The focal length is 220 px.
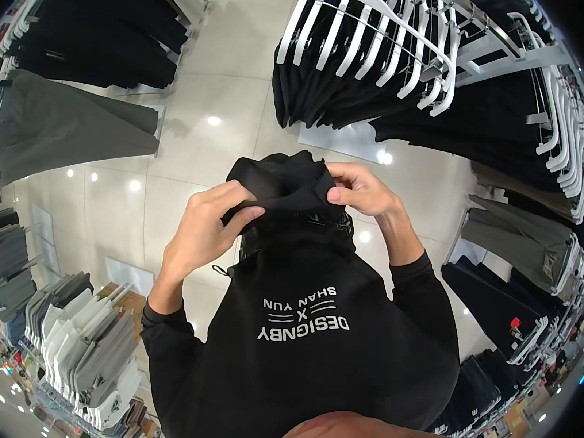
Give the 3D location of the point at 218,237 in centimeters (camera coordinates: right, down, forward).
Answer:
(-8.7, 2.2, 25.5)

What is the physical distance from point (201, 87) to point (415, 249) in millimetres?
1598

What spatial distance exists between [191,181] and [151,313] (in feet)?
4.399

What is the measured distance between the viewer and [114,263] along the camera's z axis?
1.556 meters

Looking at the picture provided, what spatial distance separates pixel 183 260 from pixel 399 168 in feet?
5.219

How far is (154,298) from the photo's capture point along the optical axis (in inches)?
11.63

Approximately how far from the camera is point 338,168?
28.3 cm

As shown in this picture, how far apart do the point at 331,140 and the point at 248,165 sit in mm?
1161

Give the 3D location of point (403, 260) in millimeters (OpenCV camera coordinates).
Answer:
(215, 77, 387)

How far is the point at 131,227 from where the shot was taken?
1482mm

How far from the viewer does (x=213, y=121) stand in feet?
4.446

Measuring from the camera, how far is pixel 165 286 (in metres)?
0.270

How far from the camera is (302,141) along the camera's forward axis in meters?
1.381

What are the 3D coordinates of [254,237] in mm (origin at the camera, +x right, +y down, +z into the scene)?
(-88, 43, 524)

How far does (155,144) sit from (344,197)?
1.308 m

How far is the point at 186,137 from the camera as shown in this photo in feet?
4.585

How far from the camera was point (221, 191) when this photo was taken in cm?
25.8
